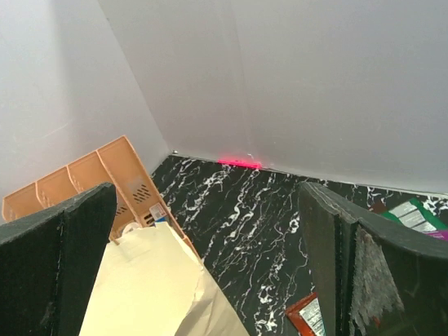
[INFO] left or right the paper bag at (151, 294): Left
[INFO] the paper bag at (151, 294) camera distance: 43 cm
